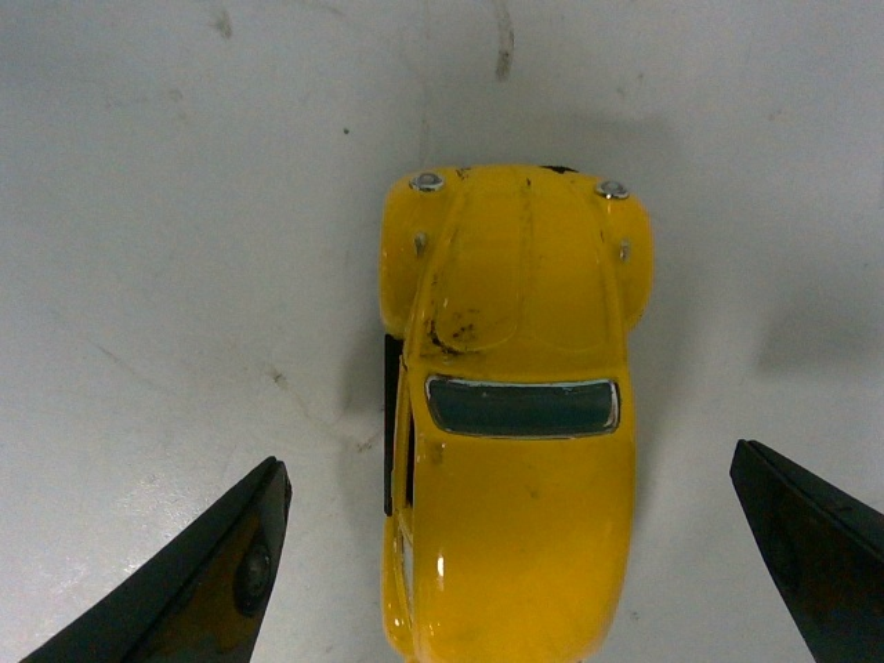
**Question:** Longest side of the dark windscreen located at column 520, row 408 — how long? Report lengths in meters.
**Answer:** My estimate is 0.029 m.

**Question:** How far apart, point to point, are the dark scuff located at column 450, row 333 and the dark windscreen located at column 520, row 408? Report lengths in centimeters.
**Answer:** It comes to 1.5 cm.

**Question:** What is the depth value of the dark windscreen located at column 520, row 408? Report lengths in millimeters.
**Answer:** The dark windscreen located at column 520, row 408 sits about 81 mm away.

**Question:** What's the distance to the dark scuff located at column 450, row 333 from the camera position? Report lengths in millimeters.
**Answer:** It's about 82 mm away.

